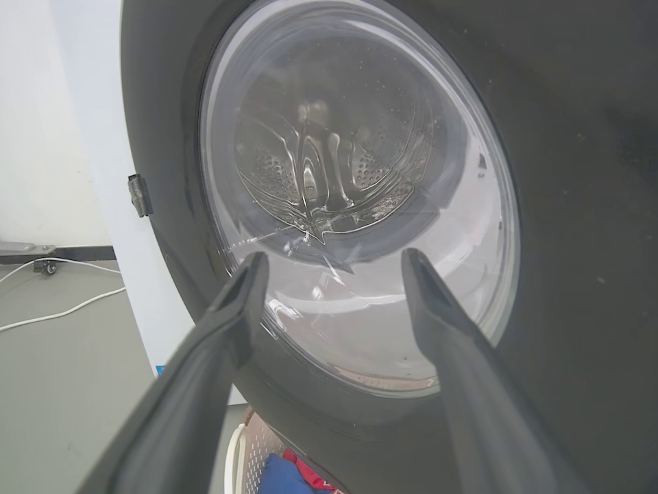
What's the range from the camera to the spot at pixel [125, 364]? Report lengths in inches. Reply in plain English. From the lens, the spot at pixel [125, 364] is about 30.0 inches away.
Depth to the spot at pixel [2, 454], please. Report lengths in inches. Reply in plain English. From where the picture was taken, the spot at pixel [2, 454] is about 23.0 inches away.
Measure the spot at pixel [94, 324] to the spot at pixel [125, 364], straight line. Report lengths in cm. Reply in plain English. A string stretched from the spot at pixel [94, 324] to the spot at pixel [125, 364] would measure 18.9 centimetres.
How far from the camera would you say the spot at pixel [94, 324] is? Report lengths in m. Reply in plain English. The camera is separated from the spot at pixel [94, 324] by 0.870 metres.
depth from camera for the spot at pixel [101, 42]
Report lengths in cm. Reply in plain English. Relative to the camera, the spot at pixel [101, 42] sits at a depth of 34.1 centimetres.
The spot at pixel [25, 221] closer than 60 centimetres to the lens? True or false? False
